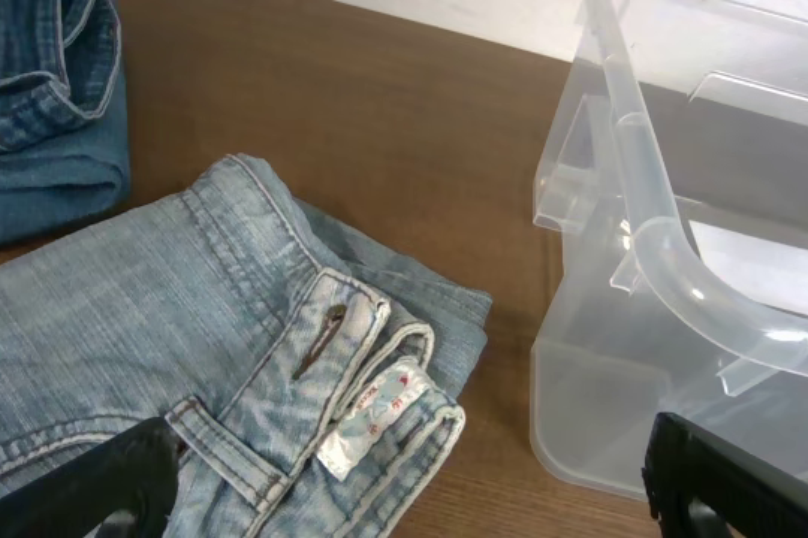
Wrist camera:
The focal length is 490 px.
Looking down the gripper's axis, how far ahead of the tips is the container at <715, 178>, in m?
Looks like 0.291 m.
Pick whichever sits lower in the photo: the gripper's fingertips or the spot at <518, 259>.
The gripper's fingertips are lower in the photo.
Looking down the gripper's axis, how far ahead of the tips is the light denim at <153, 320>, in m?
Looks like 0.092 m.
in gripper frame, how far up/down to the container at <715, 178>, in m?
Move the gripper 0.027 m down.
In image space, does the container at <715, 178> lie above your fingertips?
Yep.
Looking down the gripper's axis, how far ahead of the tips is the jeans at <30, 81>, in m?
Looks like 0.177 m.
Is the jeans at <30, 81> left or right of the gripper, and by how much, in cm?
Something like 18.5 cm left.
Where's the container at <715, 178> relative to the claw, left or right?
The answer is right.
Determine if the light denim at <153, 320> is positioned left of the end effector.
Yep
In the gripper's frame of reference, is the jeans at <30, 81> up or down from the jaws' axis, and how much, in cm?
Go 5.2 cm up.
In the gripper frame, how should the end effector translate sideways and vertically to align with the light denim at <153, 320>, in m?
It's 0.103 m left and 0.030 m down.
